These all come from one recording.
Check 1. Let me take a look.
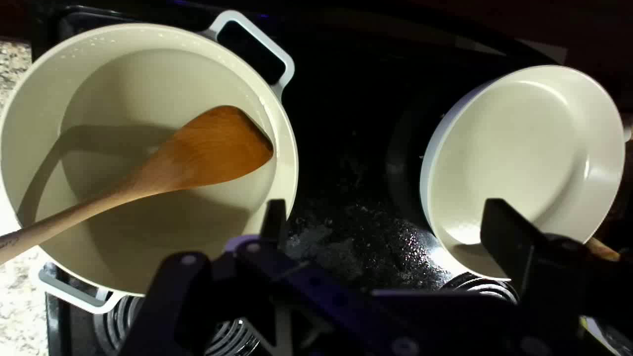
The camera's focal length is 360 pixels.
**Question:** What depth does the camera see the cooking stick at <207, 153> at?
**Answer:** Measured from the camera, the cooking stick at <207, 153> is 40.0 cm away.

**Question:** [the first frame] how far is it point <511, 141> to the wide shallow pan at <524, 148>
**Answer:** Going straight from point <511, 141> to the wide shallow pan at <524, 148> covers 2.7 cm.

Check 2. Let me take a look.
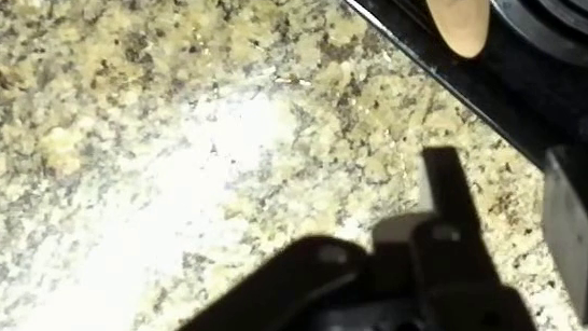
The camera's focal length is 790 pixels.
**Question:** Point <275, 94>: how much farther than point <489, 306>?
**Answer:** Relative to the camera, point <275, 94> is deeper than point <489, 306> by 38.6 cm.

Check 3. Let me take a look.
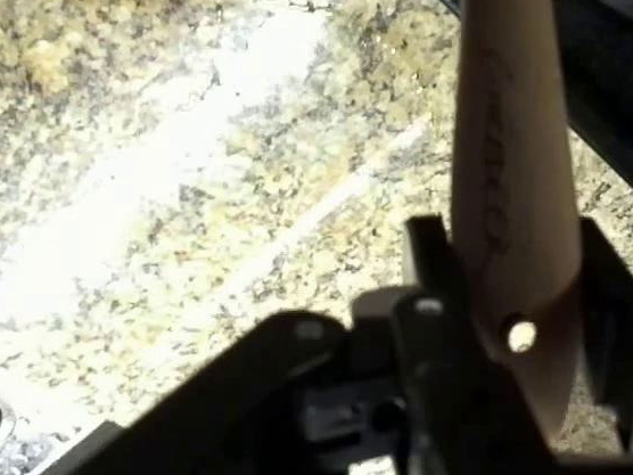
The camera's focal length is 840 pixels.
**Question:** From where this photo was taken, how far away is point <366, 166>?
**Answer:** Along the camera's viewing axis, point <366, 166> is 50.1 cm out.

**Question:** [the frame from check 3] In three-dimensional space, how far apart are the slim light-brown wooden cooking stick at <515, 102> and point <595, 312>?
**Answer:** The Euclidean distance from the slim light-brown wooden cooking stick at <515, 102> to point <595, 312> measures 3.9 cm.

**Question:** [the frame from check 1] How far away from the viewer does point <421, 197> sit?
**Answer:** From where the picture was taken, point <421, 197> is about 48.5 cm away.

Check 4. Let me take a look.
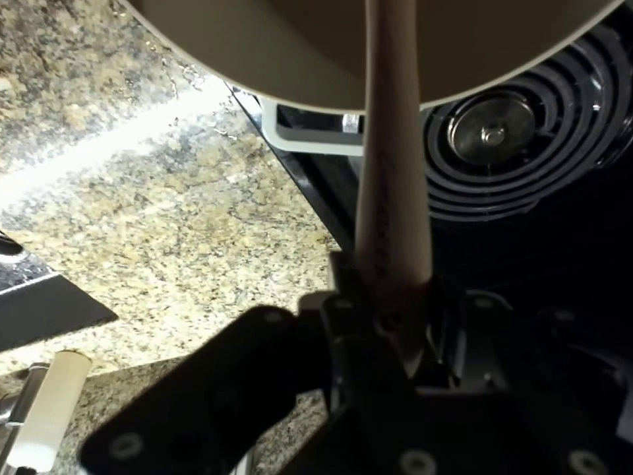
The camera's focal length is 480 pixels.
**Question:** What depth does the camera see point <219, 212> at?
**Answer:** The camera is separated from point <219, 212> by 54.2 cm.

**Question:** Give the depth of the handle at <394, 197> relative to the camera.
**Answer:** The range from the camera to the handle at <394, 197> is 15.2 cm.

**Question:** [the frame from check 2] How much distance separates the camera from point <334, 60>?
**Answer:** Point <334, 60> has a depth from the camera of 48.0 cm.

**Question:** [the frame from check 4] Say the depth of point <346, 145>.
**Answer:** Measured from the camera, point <346, 145> is 25.9 cm away.

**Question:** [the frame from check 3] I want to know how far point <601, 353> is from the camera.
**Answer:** By my estimate, point <601, 353> is 13.8 cm from the camera.

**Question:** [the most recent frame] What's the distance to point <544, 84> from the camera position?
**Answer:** Along the camera's viewing axis, point <544, 84> is 34.3 cm out.

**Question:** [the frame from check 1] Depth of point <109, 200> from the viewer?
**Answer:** In camera coordinates, point <109, 200> has a depth of 34.1 cm.

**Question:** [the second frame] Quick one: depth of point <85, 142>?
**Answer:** The distance from the camera to point <85, 142> is 48.1 cm.

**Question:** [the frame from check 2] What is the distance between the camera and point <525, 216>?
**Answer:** Along the camera's viewing axis, point <525, 216> is 55.4 cm out.

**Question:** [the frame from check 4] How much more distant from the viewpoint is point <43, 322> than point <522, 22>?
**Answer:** Compared with point <522, 22>, point <43, 322> is farther from the lens by 59.6 cm.

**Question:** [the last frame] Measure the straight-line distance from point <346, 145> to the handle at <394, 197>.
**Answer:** The straight-line distance between point <346, 145> and the handle at <394, 197> is 11.4 cm.

